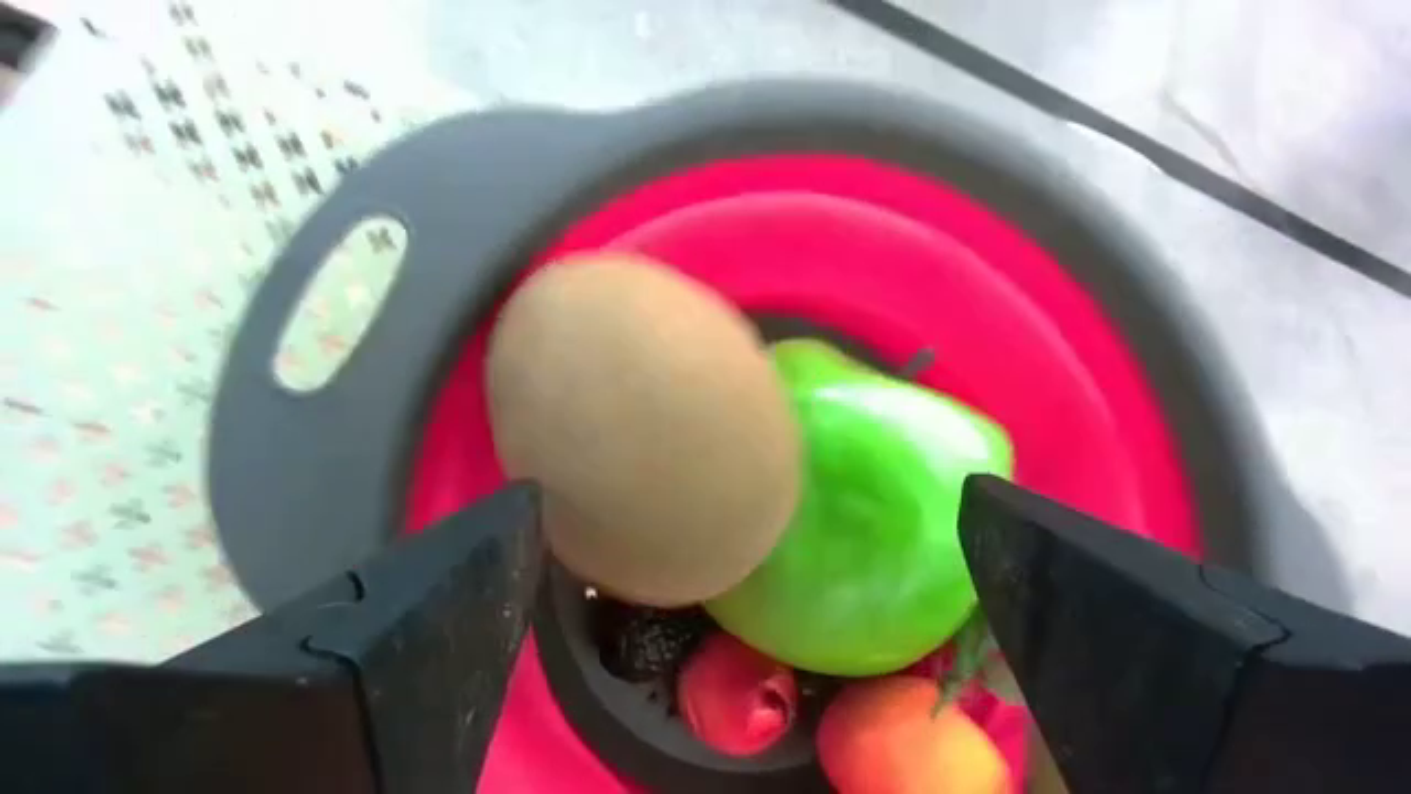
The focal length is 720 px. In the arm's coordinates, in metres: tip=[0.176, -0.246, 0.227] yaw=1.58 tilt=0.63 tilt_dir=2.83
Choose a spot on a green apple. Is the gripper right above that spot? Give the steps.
Green apple: pixel (854, 596)
Where the gripper would land: (736, 523)
Offset right in the picture ≈ 0.029 m
Offset up in the picture ≈ -0.013 m
Picture right, in the arm's axes = (cos(yaw), sin(yaw)) = (cos(1.58), sin(1.58)) = (-0.009, 1.000)
Picture up, in the arm's axes = (-sin(yaw), cos(yaw)) = (-1.000, -0.009)
Move = offset right · picture right + offset up · picture up = 0.029 · (-0.009, 1.000) + (-0.013) · (-1.000, -0.009) = (0.013, 0.029) m
Target = tip + move = (0.176, -0.246) + (0.013, 0.029) = (0.189, -0.217) m
Distance to move = √(0.013² + 0.029²) = 0.032 m
Lined up (within 0.02 m)? 0.032 ≥ 0.02, so no
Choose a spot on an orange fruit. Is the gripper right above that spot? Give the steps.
Orange fruit: pixel (898, 748)
Where the gripper would land: (736, 523)
Offset right in the picture ≈ 0.044 m
Offset up in the picture ≈ -0.045 m
Picture right, in the arm's axes = (cos(yaw), sin(yaw)) = (cos(1.58), sin(1.58)) = (-0.009, 1.000)
Picture up, in the arm's axes = (-sin(yaw), cos(yaw)) = (-1.000, -0.009)
Move = offset right · picture right + offset up · picture up = 0.044 · (-0.009, 1.000) + (-0.045) · (-1.000, -0.009) = (0.045, 0.044) m
Target = tip + move = (0.176, -0.246) + (0.045, 0.044) = (0.221, -0.202) m
Distance to move = √(0.045² + 0.044²) = 0.063 m
Lined up (within 0.02 m)? 0.063 ≥ 0.02, so no
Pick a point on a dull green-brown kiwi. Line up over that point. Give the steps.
Dull green-brown kiwi: pixel (633, 389)
Where the gripper would land: (736, 523)
Offset right in the picture ≈ -0.020 m
Offset up in the picture ≈ 0.021 m
Picture right, in the arm's axes = (cos(yaw), sin(yaw)) = (cos(1.58), sin(1.58)) = (-0.009, 1.000)
Picture up, in the arm's axes = (-sin(yaw), cos(yaw)) = (-1.000, -0.009)
Move = offset right · picture right + offset up · picture up = -0.020 · (-0.009, 1.000) + 0.021 · (-1.000, -0.009) = (-0.021, -0.020) m
Target = tip + move = (0.176, -0.246) + (-0.021, -0.020) = (0.155, -0.266) m
Distance to move = √((-0.021)² + (-0.020)²) = 0.029 m
Lined up before the move (within 0.02 m)? 0.029 ≥ 0.02, so no
